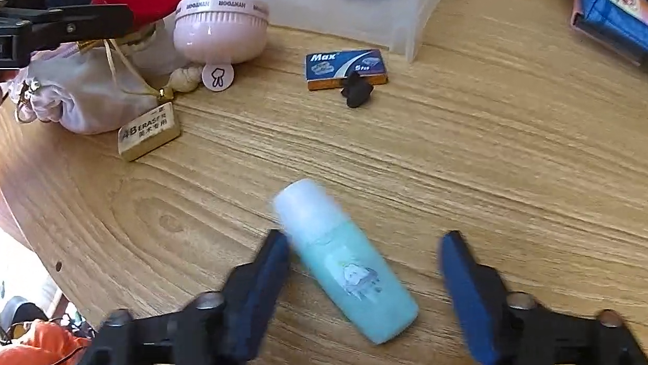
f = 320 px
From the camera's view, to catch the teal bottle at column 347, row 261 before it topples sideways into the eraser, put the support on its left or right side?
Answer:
Left
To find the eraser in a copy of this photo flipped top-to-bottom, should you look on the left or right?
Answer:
Left
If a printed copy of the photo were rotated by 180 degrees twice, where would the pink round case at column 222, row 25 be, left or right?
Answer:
Left
